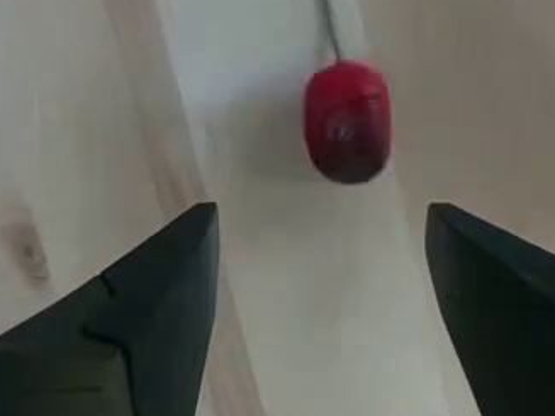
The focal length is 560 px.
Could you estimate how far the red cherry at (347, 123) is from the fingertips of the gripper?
It measures 2.0 centimetres.

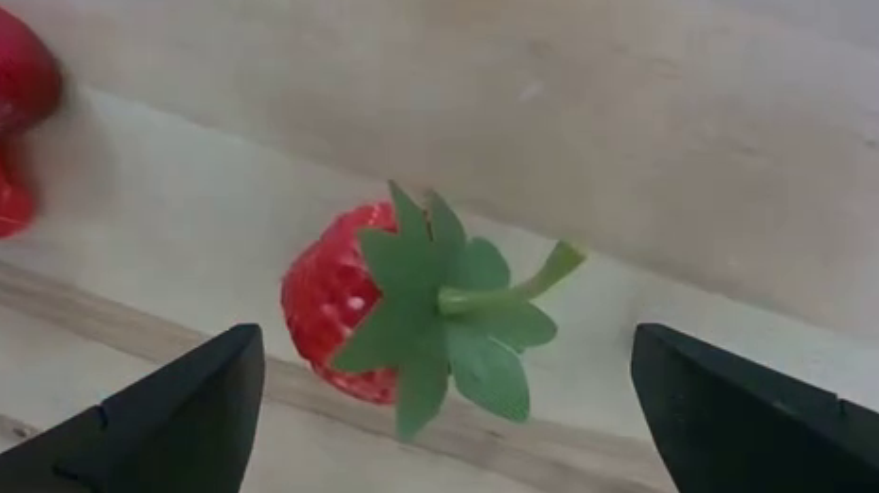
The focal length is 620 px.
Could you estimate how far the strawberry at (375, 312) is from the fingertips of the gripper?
It measures 3.0 centimetres.

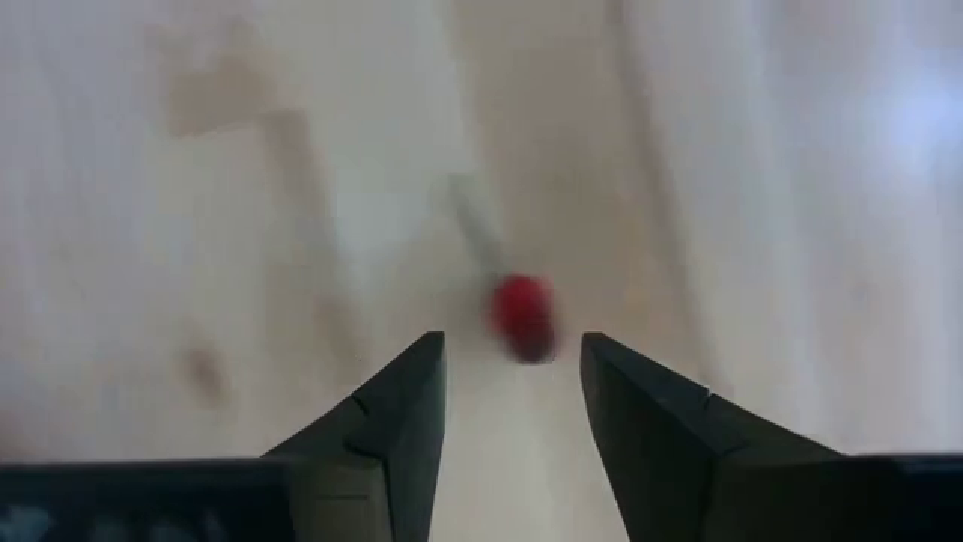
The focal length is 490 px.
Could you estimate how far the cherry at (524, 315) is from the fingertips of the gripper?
It measures 2.8 centimetres.

